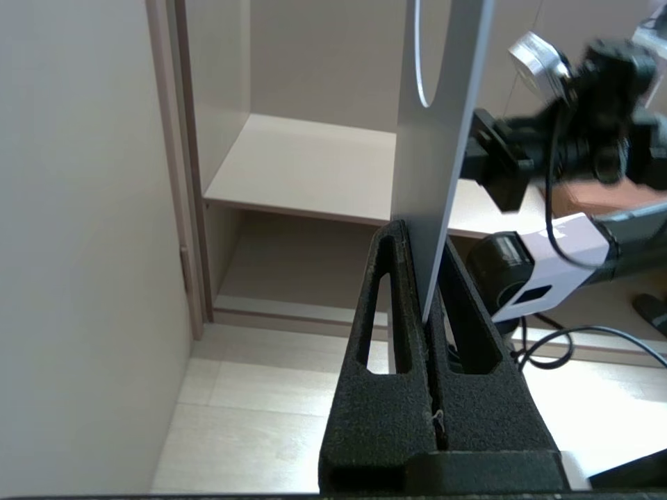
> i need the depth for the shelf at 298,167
About 113.2 cm from the camera.
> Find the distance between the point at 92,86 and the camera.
I'd say 57.5 cm.
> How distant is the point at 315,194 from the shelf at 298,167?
~12.1 cm
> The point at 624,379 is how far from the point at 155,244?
Around 124.5 cm.
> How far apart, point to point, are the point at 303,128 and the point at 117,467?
Roughly 93.0 cm.
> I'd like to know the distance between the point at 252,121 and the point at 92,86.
~74.0 cm
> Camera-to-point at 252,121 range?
129.4 cm from the camera.
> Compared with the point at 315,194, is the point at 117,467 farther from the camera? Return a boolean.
False
